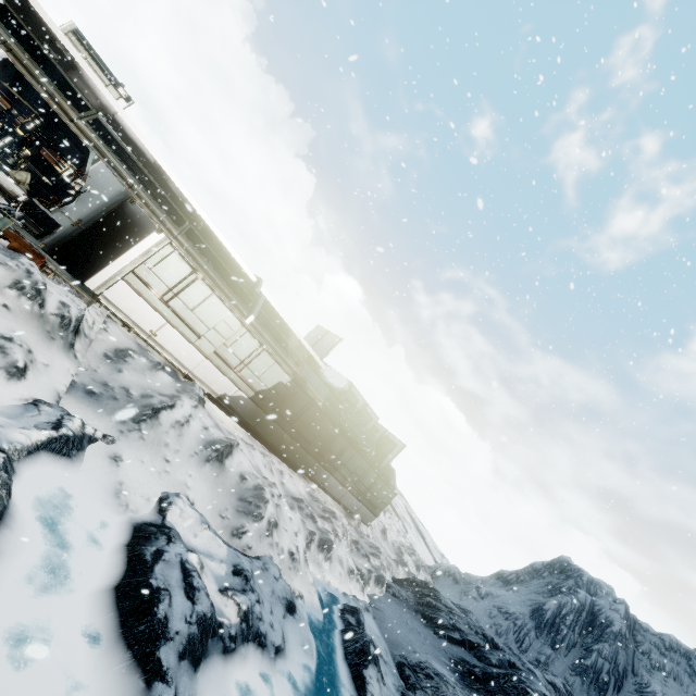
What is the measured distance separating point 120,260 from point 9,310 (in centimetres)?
445

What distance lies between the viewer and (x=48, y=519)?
4.87m

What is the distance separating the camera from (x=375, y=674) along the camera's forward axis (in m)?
8.25

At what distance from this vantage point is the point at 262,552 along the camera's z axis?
28.0 feet

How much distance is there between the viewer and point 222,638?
5.27m

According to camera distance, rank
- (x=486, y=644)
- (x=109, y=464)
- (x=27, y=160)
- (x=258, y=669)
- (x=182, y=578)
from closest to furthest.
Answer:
1. (x=182, y=578)
2. (x=258, y=669)
3. (x=109, y=464)
4. (x=27, y=160)
5. (x=486, y=644)

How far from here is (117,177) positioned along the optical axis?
32.7 ft

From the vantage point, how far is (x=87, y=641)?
3.92 meters

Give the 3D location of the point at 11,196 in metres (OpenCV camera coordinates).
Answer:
(-12.67, -5.71, 13.10)

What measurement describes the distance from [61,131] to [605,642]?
4358 cm

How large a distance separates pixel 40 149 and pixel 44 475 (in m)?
14.9

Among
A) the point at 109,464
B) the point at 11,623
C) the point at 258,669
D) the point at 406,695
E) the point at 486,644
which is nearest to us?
the point at 11,623

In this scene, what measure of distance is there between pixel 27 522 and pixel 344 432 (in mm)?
13909

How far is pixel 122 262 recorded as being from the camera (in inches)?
413

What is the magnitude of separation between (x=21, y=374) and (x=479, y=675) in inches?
657

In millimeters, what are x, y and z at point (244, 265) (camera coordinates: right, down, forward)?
(-4560, -3605, 15281)

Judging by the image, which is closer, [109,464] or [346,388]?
[109,464]

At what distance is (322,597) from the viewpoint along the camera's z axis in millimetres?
10977

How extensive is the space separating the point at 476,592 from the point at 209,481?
29089 mm

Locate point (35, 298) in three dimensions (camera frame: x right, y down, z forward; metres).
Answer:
(-6.27, -0.99, 6.98)

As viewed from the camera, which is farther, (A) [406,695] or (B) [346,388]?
(B) [346,388]

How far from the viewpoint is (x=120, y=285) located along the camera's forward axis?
10.5m

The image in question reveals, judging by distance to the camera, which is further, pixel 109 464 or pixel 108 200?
pixel 108 200
